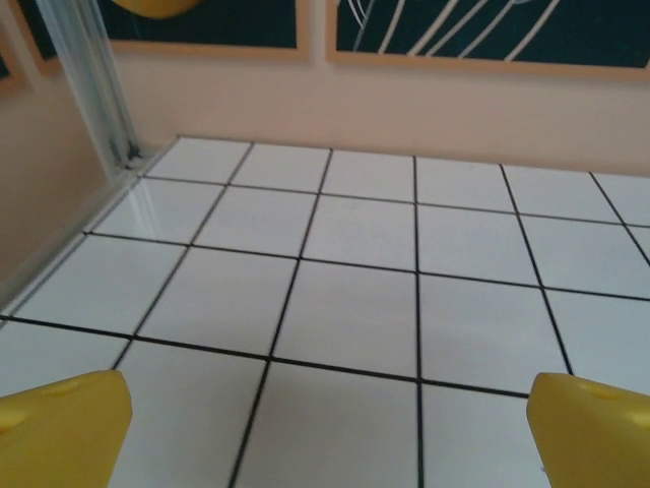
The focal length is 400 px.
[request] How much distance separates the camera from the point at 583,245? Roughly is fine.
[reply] About 36 cm
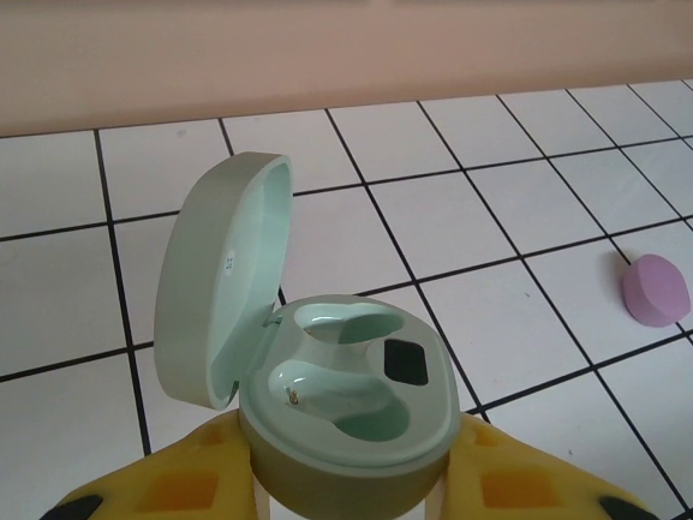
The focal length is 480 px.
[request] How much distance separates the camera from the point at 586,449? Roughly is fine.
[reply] About 30 cm
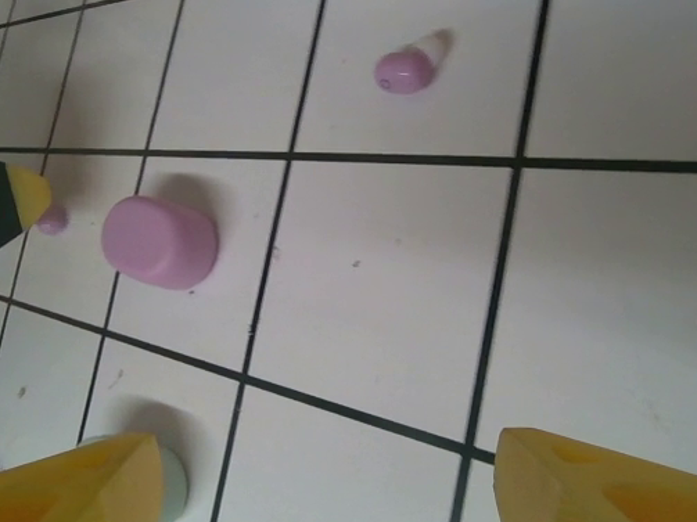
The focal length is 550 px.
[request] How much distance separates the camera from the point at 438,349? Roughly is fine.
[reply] About 20 cm
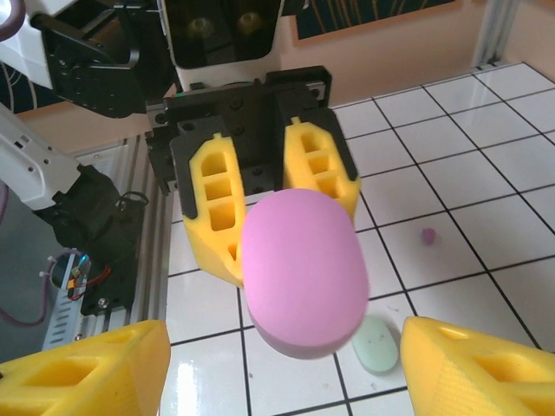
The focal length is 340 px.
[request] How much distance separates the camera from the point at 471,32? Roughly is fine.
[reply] About 69 cm
